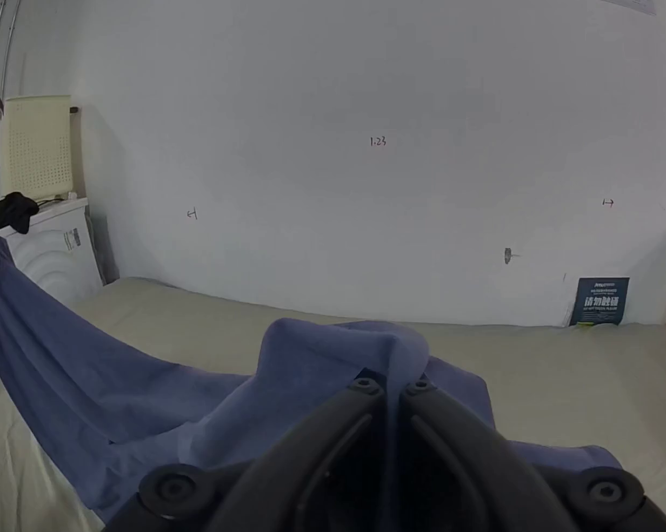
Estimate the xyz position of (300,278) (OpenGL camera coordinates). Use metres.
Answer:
(-0.095, -0.039, -0.908)

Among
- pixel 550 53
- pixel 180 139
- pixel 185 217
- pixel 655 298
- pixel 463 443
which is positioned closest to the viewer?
pixel 463 443

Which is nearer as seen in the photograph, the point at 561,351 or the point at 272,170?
the point at 561,351

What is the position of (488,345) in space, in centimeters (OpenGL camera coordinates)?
(35.6, -19.8, -64.5)

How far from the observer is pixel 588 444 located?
0.33 m

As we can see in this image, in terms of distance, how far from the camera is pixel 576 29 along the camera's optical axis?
0.41 metres

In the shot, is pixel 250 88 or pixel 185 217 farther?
pixel 185 217

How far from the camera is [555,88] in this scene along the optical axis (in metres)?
0.50

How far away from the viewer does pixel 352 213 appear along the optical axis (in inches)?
30.87

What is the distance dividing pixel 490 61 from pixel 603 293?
70.0 cm

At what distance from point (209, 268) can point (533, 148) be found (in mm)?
1046

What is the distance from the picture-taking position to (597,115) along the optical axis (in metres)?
0.48

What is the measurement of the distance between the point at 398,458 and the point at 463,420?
0.04 m

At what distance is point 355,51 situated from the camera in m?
0.63

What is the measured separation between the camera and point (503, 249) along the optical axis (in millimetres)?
686

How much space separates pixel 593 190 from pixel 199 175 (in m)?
1.14

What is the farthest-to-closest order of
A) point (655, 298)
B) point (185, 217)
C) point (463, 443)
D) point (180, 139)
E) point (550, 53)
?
1. point (185, 217)
2. point (180, 139)
3. point (655, 298)
4. point (550, 53)
5. point (463, 443)

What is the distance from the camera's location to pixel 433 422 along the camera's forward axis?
74 millimetres

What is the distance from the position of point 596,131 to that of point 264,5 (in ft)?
3.16

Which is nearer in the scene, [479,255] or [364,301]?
[479,255]

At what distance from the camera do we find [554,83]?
0.49m

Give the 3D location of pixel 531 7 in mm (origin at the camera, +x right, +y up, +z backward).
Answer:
(438, 614, -437)

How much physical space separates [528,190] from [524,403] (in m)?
0.49
